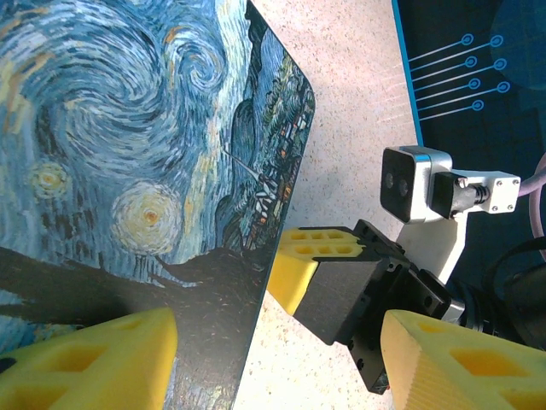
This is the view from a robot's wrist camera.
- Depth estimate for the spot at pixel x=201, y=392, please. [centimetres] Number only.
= 11.0
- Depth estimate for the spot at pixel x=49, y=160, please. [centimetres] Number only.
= 7.9
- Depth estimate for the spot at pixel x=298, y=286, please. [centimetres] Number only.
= 17.7
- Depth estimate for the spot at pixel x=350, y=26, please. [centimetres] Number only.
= 41.4
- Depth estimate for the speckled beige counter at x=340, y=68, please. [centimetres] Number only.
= 38.1
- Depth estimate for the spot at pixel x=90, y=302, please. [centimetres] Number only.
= 8.3
